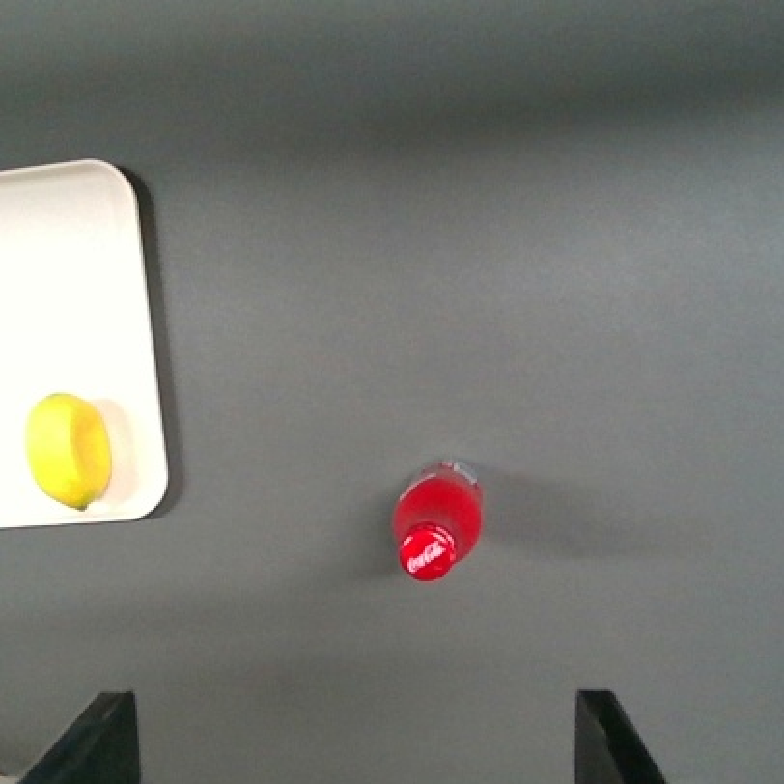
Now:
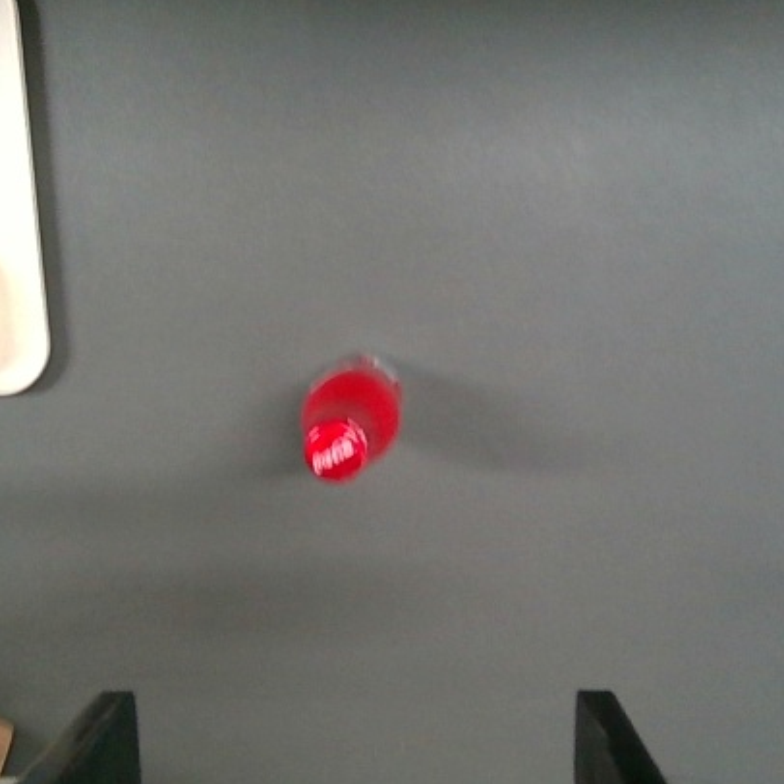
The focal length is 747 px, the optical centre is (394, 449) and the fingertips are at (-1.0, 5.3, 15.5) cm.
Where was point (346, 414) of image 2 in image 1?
[433, 518]
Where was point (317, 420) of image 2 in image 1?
[408, 525]
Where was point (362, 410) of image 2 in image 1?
[447, 513]
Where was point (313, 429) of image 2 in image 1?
[405, 534]
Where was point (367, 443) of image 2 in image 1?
[454, 542]
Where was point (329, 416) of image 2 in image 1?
[418, 520]
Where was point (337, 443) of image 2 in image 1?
[427, 545]
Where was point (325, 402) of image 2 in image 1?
[413, 508]
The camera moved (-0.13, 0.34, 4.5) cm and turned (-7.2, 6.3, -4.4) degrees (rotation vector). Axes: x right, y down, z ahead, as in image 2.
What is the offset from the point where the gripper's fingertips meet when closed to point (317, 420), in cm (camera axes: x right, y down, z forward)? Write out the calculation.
In image 1: (408, 525)
Lens distortion: small
With the camera's turn undone = (408, 525) rotated by (7.2, -6.3, 4.4) degrees = (324, 429)
Parallax in y = 429 - 420 = 9 px, too small to triangulate
Depth: about 38.2 cm
Right of the camera = (x - centre x) * depth / focal length = (317 - 394) * 38.2 / 747 = -3.9 cm
Down from the camera = (y - centre y) * depth / focal length = (420 - 449) * 38.2 / 747 = -1.5 cm
Offset = (right, down, depth) - fingertips = (-3.9, -1.5, 38.2) - (-1.0, 5.3, 15.5) = (-2.9, -6.8, 22.7) cm
Would the fingertips close on that exact spot? no
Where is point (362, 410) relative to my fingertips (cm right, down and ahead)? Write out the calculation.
In image 1: (447, 513)
Lens distortion: small
With the camera's turn undone = (447, 513) rotated by (7.2, -6.3, 4.4) degrees = (363, 420)
Parallax in y = 420 - 410 = 10 px
Pixels from centre = 420 - 449 = -29 px
Depth = (focal length * move down - pixels from centre * move ahead) / parallax = (747 * 0.34 - (-29) * 4.5) / 10 = (253.98 - (-130.5)) / 10 = 384.48 / 10 = 38.4 cm
Right of the camera = (x - centre x) * depth / focal length = (362 - 394) * 38.4 / 747 = -1.6 cm
Down from the camera = (y - centre y) * depth / focal length = (410 - 449) * 38.4 / 747 = -2.0 cm
Offset = (right, down, depth) - fingertips = (-1.6, -2.0, 38.4) - (-1.0, 5.3, 15.5) = (-0.6, -7.3, 22.9) cm
Would the fingertips close on that exact spot? no
